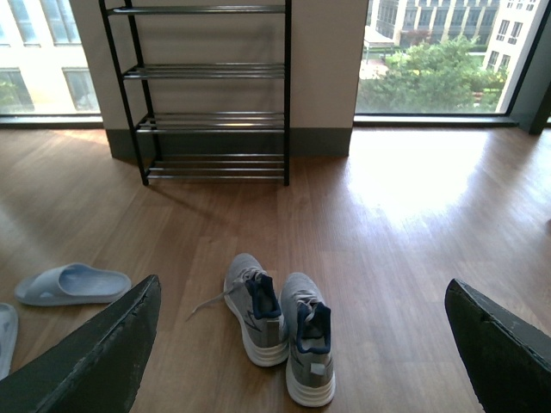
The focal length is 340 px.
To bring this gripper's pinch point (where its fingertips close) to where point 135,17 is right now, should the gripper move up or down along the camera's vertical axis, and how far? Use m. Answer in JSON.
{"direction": "up", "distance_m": 0.641}

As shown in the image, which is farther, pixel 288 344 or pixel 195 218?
pixel 195 218

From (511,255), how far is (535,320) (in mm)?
215

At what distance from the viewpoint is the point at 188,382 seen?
605mm

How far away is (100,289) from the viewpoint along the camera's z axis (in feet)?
2.442

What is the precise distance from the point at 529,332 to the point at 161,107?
4.503ft

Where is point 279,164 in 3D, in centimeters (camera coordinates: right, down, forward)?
(1.4, -18.1, 135.2)

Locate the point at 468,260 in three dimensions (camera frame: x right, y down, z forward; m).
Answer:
(0.486, 0.125, 0.858)

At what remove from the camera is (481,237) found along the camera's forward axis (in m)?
0.937

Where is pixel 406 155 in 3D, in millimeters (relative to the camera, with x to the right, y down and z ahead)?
(539, -228, 1407)

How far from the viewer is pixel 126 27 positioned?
3.607ft

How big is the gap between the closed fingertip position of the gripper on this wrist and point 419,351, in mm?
659

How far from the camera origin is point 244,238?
0.925 m

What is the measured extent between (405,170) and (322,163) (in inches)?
12.27

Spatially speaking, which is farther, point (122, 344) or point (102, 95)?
point (102, 95)

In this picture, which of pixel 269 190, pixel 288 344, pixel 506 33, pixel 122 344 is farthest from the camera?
pixel 506 33

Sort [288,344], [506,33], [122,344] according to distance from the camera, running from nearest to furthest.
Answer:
[122,344] → [288,344] → [506,33]

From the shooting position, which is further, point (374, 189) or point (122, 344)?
point (374, 189)

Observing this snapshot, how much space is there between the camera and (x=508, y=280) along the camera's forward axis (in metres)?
0.802

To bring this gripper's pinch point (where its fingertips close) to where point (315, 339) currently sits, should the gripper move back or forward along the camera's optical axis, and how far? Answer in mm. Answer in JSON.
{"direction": "forward", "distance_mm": 464}

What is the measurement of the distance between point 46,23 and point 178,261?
135.2 cm

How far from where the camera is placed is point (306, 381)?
0.559 metres

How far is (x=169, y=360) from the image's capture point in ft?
2.101

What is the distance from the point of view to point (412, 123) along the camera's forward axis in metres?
1.677

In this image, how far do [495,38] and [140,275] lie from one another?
1783 millimetres

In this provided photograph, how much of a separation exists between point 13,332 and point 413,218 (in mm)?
1016

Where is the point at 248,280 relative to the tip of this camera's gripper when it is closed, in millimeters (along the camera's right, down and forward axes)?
(-60, 110, 554)
